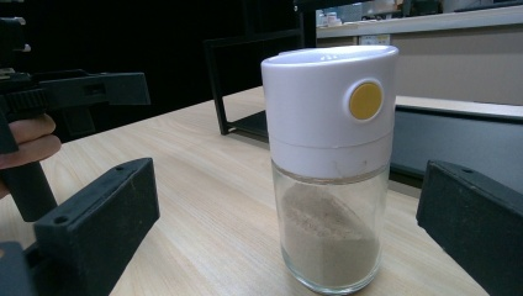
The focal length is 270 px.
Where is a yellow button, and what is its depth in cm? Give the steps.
Pixel: (365, 98)
Edge pixels: (365, 83), (365, 119)
Span in the image = 119 - 83 = 36 px
Real span ≈ 1.4 cm
Distance = focal length × real span / span in the image = 270 × 1.4 / 36 = 10.5 cm
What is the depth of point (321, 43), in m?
1.815
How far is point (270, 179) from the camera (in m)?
0.284
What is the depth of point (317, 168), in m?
0.116
